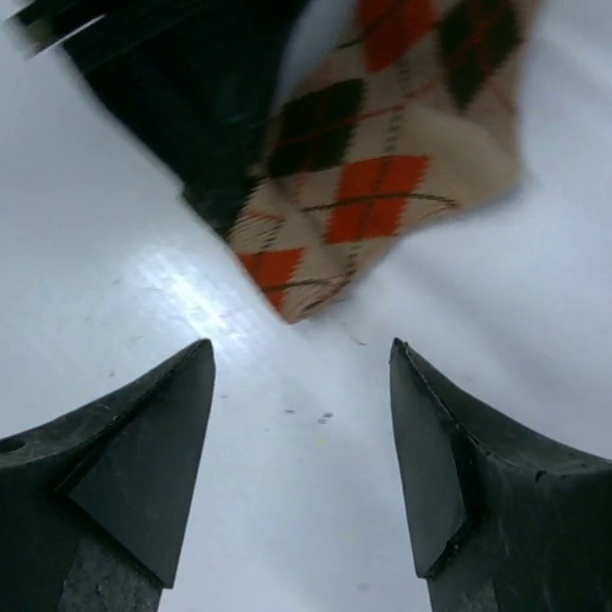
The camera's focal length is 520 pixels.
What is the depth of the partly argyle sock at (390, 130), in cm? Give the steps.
Real size ~ 9.1 cm
Edge pixels: (310, 76), (490, 198)
Size in pixels = sqrt((490 - 310)**2 + (198 - 76)**2) = 217 px
Distance from the camera = focal length * real size / size in pixels = 520 * 9.1 / 217 = 21.8 cm
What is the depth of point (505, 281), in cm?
21.7
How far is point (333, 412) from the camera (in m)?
0.229
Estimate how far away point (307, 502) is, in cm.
23.0
